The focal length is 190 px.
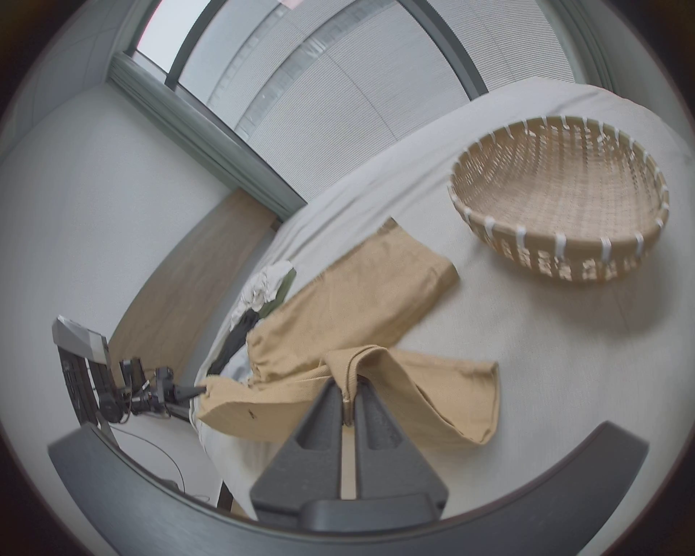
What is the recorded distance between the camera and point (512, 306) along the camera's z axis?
0.490 feet

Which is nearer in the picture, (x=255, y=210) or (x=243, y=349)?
(x=243, y=349)

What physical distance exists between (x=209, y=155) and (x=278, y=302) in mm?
1332

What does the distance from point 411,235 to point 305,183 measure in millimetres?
1230

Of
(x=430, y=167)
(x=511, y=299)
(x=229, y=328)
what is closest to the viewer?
(x=511, y=299)

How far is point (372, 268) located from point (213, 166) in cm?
154.0

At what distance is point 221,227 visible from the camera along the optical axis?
1070 millimetres

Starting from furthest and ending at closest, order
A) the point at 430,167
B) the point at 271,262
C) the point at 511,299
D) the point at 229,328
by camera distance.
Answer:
the point at 271,262 → the point at 229,328 → the point at 430,167 → the point at 511,299

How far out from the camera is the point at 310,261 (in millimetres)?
579

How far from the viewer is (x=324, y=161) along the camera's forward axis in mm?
1151

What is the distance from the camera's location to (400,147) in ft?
2.447

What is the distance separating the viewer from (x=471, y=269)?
207 mm

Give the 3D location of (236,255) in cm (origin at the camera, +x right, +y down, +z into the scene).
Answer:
(-70.8, -14.7, 109.7)

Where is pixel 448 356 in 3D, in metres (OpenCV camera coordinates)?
(0.107, 0.082, 0.173)

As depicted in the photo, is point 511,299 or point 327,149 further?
point 327,149

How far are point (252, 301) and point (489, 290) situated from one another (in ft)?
2.242

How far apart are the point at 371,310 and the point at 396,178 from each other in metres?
0.451

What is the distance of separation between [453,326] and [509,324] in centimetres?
6.0

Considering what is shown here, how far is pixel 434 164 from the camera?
425mm

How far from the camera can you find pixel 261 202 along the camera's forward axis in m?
1.342

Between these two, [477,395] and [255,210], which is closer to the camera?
[477,395]

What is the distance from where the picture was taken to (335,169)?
1180 mm

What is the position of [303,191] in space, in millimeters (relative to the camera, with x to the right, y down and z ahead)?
(-333, -668, 1348)
